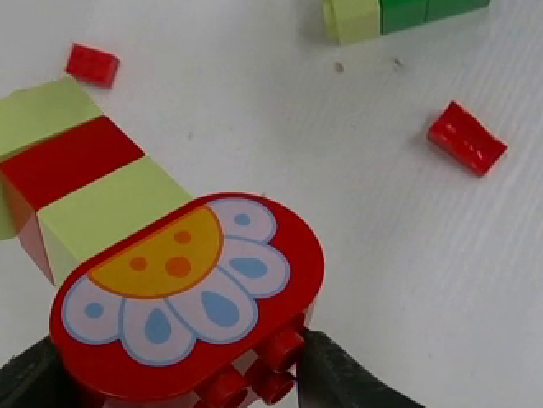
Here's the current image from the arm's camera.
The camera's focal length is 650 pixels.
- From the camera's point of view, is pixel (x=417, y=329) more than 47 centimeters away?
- No.
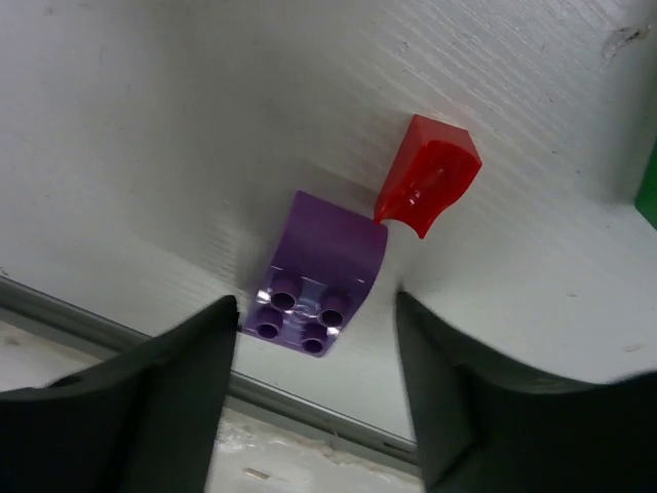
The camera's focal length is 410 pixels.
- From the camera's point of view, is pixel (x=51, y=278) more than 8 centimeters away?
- Yes.
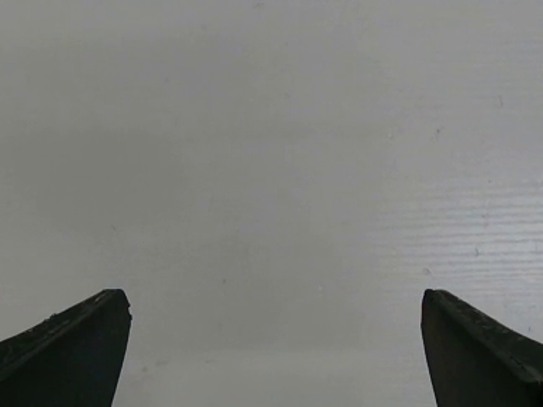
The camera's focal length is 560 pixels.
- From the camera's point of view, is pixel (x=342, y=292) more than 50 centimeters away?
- No.
